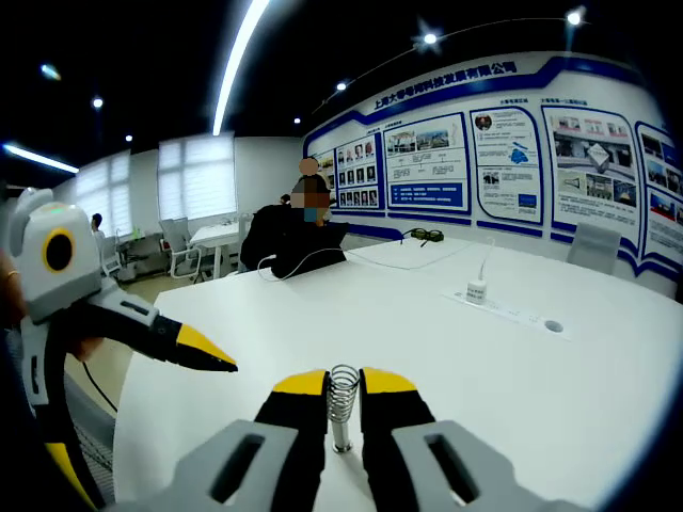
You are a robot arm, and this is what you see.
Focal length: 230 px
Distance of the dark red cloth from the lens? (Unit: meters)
I'd need a view that shows the dark red cloth, and this one doesn't.
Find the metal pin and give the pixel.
x=339, y=435
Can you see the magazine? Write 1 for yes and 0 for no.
0
